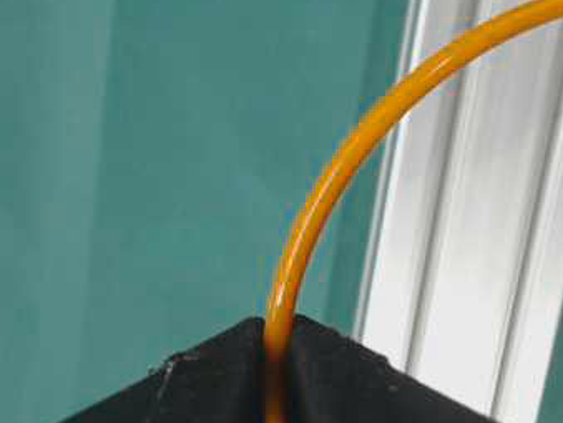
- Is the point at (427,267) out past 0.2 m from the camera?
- Yes.
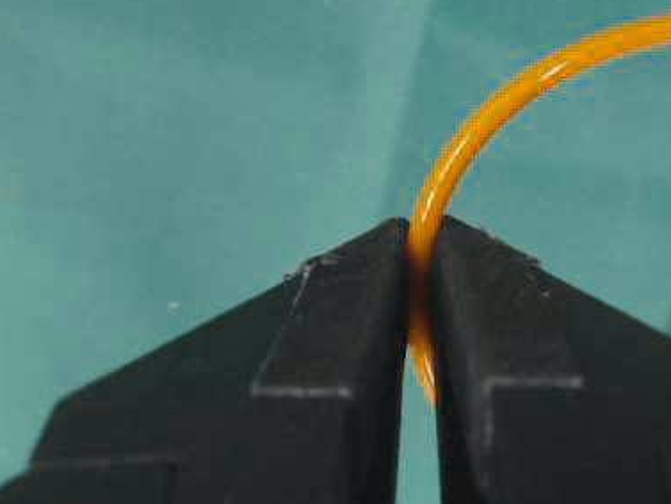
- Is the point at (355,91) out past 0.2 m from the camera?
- Yes.
